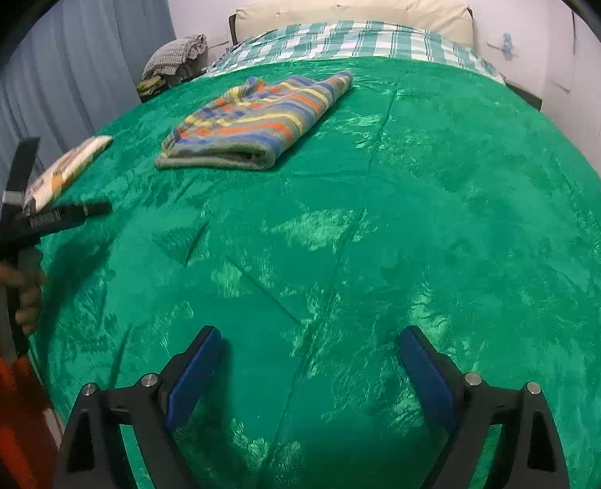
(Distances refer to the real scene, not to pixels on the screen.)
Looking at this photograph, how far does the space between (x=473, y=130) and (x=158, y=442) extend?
0.401m

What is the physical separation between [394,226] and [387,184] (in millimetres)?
48

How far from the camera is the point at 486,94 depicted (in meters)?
0.391

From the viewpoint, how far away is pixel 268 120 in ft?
0.791

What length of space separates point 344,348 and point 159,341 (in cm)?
11.4

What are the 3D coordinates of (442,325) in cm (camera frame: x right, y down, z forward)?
(7.8, 4.3, 11.1)

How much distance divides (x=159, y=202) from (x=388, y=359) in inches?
9.87

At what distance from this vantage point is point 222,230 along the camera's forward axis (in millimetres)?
181

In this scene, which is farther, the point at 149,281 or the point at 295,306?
the point at 149,281

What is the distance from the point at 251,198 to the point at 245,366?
0.135m

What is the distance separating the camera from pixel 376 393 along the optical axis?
96 millimetres

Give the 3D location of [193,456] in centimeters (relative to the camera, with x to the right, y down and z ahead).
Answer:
(-5.7, 10.7, 8.1)

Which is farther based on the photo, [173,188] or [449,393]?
[173,188]

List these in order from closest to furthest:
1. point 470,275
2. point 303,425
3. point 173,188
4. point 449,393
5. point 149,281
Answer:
point 449,393 < point 303,425 < point 470,275 < point 149,281 < point 173,188

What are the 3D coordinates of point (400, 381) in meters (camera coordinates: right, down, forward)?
(0.048, 0.066, 0.097)

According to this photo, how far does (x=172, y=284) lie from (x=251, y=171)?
0.130 meters

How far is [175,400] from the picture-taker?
61 mm

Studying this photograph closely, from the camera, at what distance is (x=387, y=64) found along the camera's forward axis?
61.2cm

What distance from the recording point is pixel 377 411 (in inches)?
3.56

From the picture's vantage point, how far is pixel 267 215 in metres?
0.184

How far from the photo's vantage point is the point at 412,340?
0.306 feet

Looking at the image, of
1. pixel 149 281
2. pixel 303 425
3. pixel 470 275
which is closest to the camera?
pixel 303 425
